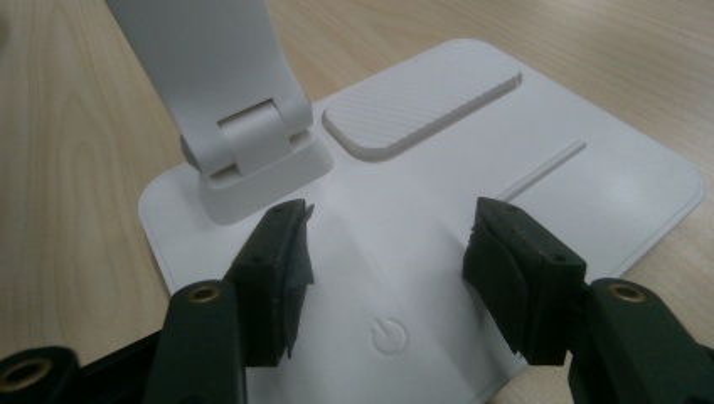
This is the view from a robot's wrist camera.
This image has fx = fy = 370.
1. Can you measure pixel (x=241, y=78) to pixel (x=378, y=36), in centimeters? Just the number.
14.1
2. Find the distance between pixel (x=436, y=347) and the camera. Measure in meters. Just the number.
0.094
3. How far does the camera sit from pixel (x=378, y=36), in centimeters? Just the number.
22.0
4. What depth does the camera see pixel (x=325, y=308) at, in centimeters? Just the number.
10.1
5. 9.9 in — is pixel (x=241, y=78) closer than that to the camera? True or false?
True.
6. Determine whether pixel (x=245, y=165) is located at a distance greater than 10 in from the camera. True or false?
False.
